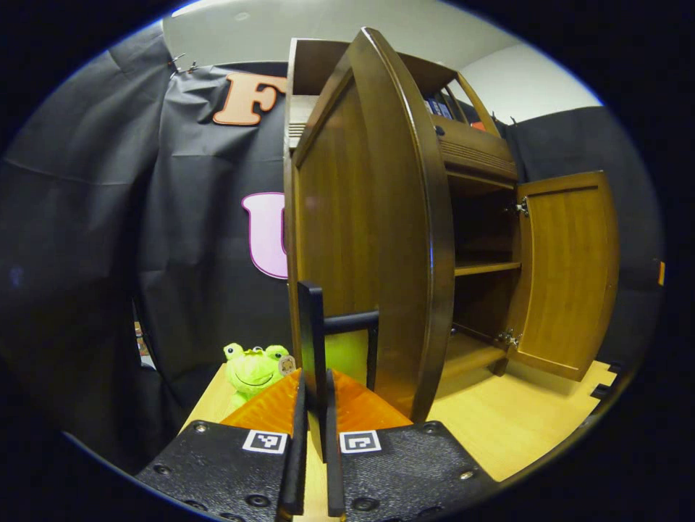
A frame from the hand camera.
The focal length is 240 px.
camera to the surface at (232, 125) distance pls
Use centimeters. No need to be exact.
55 centimeters or so.

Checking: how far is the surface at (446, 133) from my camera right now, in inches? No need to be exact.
15 inches.

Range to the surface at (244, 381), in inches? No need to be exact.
Close to 14 inches.

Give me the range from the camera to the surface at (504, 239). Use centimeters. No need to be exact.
Roughly 51 centimeters.

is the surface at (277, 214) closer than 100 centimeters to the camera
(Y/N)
Y

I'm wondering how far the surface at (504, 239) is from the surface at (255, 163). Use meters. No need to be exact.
They're about 0.74 meters apart.

